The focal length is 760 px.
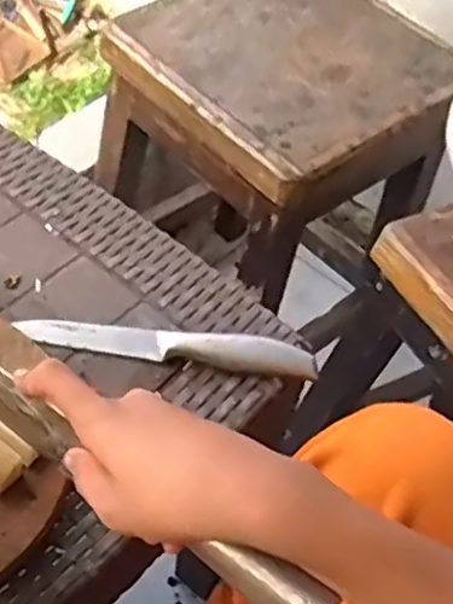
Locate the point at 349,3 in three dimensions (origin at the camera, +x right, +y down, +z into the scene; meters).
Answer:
(0.126, -0.314, 0.909)

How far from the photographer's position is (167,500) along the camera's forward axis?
32.8 cm

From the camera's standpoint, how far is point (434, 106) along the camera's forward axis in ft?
2.549

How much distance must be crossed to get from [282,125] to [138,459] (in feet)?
1.536

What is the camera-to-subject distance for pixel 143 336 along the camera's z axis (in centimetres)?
54.0

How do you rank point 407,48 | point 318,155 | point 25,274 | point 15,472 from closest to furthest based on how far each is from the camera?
point 15,472, point 25,274, point 318,155, point 407,48

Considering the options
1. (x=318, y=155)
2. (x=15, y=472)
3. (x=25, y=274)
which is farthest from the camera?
(x=318, y=155)

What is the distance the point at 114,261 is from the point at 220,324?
0.335ft

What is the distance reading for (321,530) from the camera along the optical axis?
1.052 ft

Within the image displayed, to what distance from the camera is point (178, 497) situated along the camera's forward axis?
1.073 feet

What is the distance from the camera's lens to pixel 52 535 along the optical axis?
17.25 inches

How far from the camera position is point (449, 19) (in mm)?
1110

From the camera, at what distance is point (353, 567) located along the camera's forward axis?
12.73 inches

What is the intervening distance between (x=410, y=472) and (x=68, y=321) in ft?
0.852

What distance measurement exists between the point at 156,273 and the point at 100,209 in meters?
0.083

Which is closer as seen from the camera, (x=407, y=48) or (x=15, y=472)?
(x=15, y=472)

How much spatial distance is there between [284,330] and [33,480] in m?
0.225

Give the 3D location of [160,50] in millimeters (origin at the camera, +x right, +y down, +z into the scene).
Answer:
(-70, -242, 797)

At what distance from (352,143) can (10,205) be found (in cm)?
31.7

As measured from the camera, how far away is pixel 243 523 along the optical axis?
1.045 ft

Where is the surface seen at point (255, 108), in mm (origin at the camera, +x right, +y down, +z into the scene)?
(23, -176, 760)
